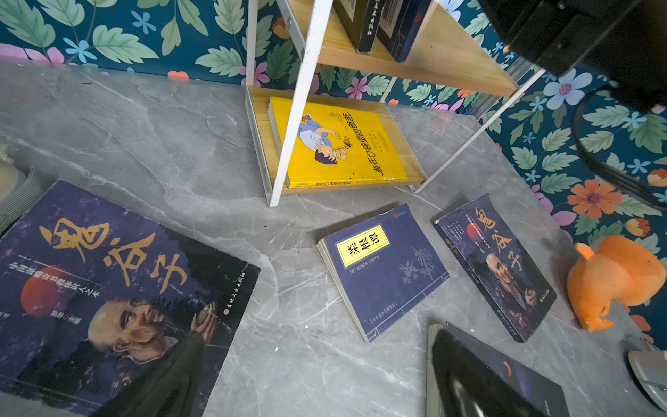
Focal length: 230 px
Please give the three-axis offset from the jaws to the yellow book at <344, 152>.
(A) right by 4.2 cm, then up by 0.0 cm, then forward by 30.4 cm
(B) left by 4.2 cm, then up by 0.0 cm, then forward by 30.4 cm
(A) right by 4.2 cm, then up by 0.0 cm, then forward by 30.4 cm
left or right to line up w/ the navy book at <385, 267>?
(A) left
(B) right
(B) right
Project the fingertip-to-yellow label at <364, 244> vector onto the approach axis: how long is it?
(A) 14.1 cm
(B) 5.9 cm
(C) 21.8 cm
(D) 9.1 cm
(C) 21.8 cm
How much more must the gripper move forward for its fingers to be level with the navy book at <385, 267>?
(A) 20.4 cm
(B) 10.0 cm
(A) 20.4 cm
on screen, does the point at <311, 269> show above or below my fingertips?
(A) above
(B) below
(A) above
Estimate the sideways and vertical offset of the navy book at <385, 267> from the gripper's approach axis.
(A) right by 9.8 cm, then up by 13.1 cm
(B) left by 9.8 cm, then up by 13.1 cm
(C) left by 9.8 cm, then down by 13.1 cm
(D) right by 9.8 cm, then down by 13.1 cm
(D) right by 9.8 cm, then down by 13.1 cm
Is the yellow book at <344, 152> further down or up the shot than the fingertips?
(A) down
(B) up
(B) up
